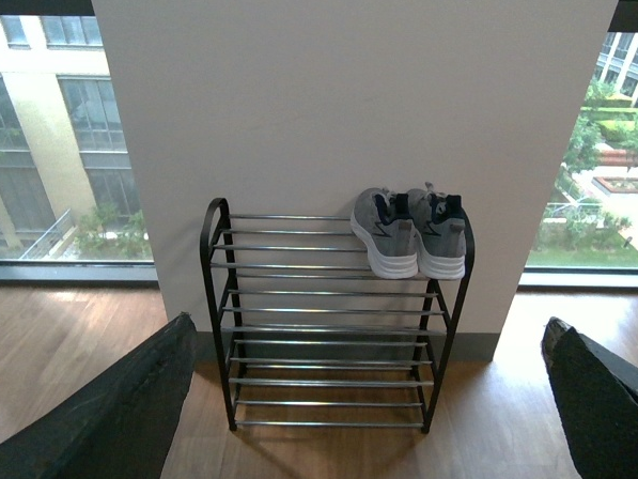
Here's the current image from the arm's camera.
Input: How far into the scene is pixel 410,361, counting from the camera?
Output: 102.3 centimetres.
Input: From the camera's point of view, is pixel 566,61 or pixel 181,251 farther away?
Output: Pixel 181,251.
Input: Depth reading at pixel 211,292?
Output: 76.6 centimetres.
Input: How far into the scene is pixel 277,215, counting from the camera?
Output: 83.9 centimetres.
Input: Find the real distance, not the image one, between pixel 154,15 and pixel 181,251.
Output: 44.7 centimetres.
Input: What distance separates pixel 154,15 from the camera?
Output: 63.8 centimetres.
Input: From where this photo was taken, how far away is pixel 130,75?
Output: 68.9 centimetres.
